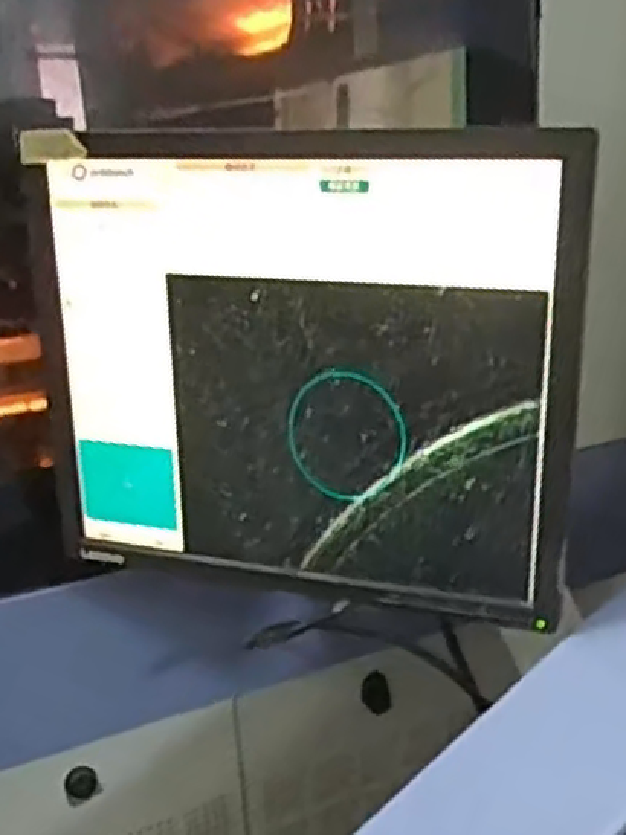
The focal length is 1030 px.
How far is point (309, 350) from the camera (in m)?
0.671
